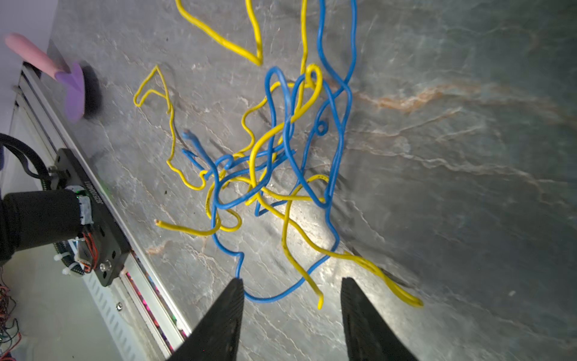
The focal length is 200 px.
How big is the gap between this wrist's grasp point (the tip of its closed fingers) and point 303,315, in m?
0.08

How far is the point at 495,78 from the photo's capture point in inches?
4.11

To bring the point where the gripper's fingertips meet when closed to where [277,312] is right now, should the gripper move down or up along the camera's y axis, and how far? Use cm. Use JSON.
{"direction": "down", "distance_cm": 5.4}

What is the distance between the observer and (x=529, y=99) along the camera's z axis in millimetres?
100

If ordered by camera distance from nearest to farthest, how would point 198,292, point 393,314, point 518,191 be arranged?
point 518,191 < point 393,314 < point 198,292

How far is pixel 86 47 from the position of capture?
0.28 metres

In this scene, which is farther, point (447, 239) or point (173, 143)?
point (173, 143)

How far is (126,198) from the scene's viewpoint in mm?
247

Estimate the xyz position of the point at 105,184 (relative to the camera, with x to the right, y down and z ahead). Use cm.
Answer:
(-24.6, 1.3, 26.6)

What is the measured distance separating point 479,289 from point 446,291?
0.01 meters

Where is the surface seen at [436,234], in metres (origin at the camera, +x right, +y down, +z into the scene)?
(0.083, 0.033, 0.117)

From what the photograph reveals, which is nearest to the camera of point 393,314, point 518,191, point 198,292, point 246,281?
point 518,191

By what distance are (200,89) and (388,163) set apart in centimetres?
17.3

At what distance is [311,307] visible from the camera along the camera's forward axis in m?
0.15

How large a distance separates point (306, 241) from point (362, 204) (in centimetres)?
4.6

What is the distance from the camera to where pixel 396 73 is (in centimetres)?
12.3

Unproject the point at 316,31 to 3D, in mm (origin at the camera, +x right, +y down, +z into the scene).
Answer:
(17, -94, 143)

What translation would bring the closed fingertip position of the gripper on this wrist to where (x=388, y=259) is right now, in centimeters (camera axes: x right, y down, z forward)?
(6.2, 0.0, 3.3)

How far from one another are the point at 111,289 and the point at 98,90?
244 mm

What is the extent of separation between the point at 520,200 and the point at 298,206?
0.12 meters

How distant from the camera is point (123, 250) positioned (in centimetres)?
24.3

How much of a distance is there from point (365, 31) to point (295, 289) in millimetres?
176

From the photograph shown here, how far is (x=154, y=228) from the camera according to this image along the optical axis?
22.5 centimetres

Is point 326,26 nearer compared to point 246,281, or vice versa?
point 326,26

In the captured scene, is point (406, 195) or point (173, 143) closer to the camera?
point (406, 195)

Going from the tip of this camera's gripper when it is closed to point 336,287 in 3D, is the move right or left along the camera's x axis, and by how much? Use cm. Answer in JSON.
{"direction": "right", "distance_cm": 3.2}

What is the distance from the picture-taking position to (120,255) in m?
0.24
